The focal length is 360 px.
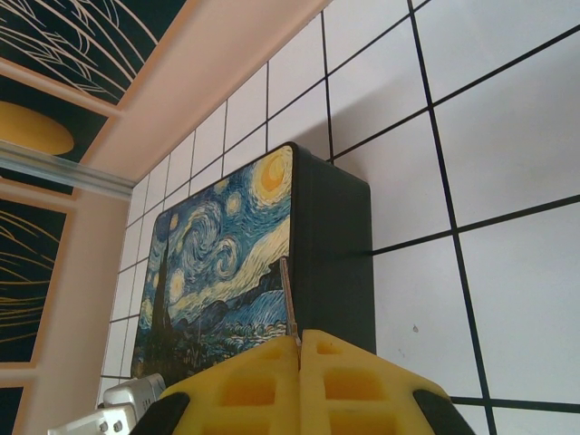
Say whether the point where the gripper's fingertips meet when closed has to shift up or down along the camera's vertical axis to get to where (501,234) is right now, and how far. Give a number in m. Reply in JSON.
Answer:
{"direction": "up", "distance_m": 0.027}

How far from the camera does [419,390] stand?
0.206ft

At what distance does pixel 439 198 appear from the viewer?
245 millimetres

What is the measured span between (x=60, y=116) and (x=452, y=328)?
72.2cm

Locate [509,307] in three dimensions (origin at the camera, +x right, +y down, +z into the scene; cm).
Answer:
(12.3, 4.8, 19.8)

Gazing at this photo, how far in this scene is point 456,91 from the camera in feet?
0.838

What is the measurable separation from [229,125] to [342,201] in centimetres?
31.6

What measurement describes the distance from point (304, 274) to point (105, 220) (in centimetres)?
75.4

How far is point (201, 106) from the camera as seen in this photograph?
0.607 metres

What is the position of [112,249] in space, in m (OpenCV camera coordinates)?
(-0.404, 0.065, 0.814)

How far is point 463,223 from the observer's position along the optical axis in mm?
229

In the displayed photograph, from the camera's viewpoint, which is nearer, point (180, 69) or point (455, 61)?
point (455, 61)

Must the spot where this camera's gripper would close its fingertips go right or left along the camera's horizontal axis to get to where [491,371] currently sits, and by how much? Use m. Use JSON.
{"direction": "right", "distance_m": 0.110}

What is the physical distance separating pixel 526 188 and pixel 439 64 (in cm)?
12.3

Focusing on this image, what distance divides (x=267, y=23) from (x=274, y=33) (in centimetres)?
1.4

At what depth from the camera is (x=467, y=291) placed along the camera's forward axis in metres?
0.217

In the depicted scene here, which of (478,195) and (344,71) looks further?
(344,71)

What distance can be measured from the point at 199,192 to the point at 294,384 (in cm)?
28.2

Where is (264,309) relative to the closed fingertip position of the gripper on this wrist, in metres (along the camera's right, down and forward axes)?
(-0.018, 0.020, 0.127)

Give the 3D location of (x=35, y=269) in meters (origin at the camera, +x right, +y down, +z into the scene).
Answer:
(-0.515, 0.098, 0.719)

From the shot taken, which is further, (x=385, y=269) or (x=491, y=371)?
(x=385, y=269)

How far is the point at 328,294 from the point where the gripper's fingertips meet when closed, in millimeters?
136

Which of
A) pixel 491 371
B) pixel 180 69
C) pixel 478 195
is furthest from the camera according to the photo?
pixel 180 69

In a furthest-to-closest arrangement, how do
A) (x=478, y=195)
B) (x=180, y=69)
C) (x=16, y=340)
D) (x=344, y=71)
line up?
(x=16, y=340), (x=180, y=69), (x=344, y=71), (x=478, y=195)

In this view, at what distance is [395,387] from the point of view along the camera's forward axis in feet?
0.210

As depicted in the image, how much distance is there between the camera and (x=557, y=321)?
181 millimetres

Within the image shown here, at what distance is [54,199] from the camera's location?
77.9cm
